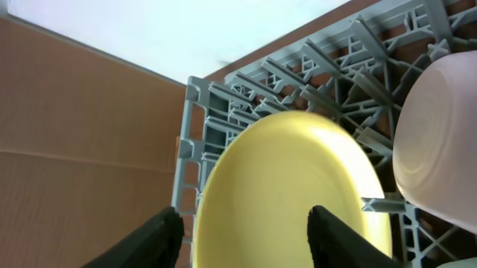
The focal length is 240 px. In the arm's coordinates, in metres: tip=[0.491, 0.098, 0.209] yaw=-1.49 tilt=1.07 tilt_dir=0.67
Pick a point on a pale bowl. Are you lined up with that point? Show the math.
Pale bowl: at (440, 141)
Going straight down, the gripper lands at: (373, 223)
Error right in the image ≈ 0.061 m
Error up in the image ≈ 0.042 m
Image right, in the arm's axes = (cos(yaw), sin(yaw)) = (cos(-1.49), sin(-1.49)) = (0.081, -0.997)
Image up, in the arm's axes = (-sin(yaw), cos(yaw)) = (0.997, 0.081)
Move = error right × image right + error up × image up = 0.061 × (0.081, -0.997) + 0.042 × (0.997, 0.081) = (0.047, -0.057) m
Goal = tip + move = (0.491, 0.098) + (0.047, -0.057) = (0.538, 0.041) m
Distance to move = √(0.047² + (-0.057)²) = 0.074 m
Lined up (within 0.02 m)? 0.074 ≥ 0.02, so no
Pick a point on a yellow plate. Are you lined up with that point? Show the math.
Yellow plate: at (290, 171)
Going straight down, the gripper lands at: (373, 223)
Error right in the image ≈ -0.038 m
Error up in the image ≈ 0.040 m
Image right, in the arm's axes = (cos(yaw), sin(yaw)) = (cos(-1.49), sin(-1.49)) = (0.081, -0.997)
Image up, in the arm's axes = (-sin(yaw), cos(yaw)) = (0.997, 0.081)
Move = error right × image right + error up × image up = -0.038 × (0.081, -0.997) + 0.040 × (0.997, 0.081) = (0.037, 0.041) m
Goal = tip + move = (0.491, 0.098) + (0.037, 0.041) = (0.528, 0.139) m
Distance to move = √(0.037² + 0.041²) = 0.055 m
Lined up (within 0.02 m)? 0.055 ≥ 0.02, so no
